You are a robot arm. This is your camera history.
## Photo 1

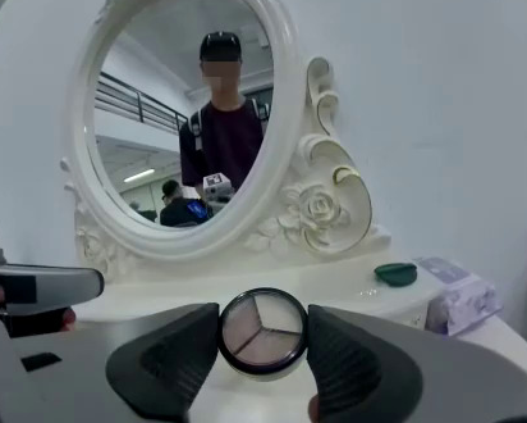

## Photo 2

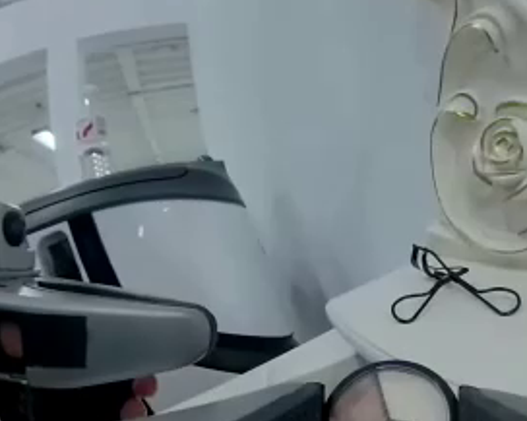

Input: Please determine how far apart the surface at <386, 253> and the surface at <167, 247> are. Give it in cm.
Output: approximately 34.9 cm
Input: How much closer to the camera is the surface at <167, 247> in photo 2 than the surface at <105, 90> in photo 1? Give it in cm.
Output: 179.6 cm
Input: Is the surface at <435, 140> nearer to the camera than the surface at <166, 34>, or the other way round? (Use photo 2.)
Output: the surface at <435, 140>
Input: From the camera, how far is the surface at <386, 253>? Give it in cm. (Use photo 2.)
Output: approximately 39.2 cm
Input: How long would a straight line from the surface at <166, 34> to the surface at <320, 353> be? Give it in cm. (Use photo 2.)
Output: approximately 251.4 cm
